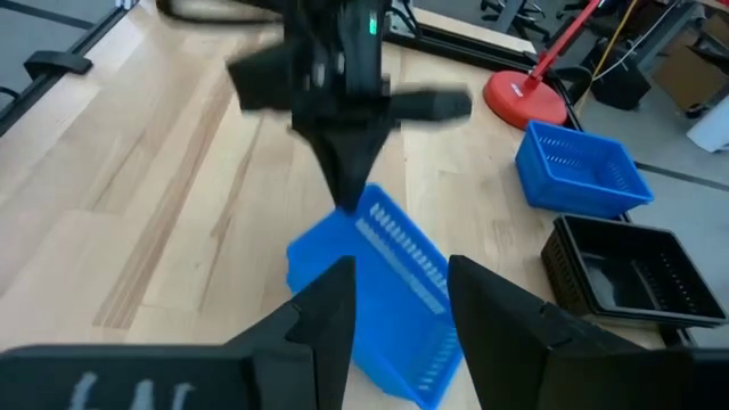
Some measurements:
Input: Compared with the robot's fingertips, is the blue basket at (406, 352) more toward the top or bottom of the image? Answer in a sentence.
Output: The blue basket at (406, 352) is closer to the bottom edge than the robot's fingertips.
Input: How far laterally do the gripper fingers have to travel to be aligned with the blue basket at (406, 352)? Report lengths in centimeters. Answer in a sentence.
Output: The horizontal offset in the image from the tool tip to the blue basket at (406, 352) is 2.2 cm to the right.
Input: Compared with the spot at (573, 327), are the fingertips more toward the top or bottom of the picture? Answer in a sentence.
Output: The fingertips are closer to the top edge than the spot at (573, 327).
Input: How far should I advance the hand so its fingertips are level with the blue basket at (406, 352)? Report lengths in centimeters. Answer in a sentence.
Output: Ignoring sideways offset, the blue basket at (406, 352) is ahead of the fingertips along the gripper's axis by 15.6 cm.
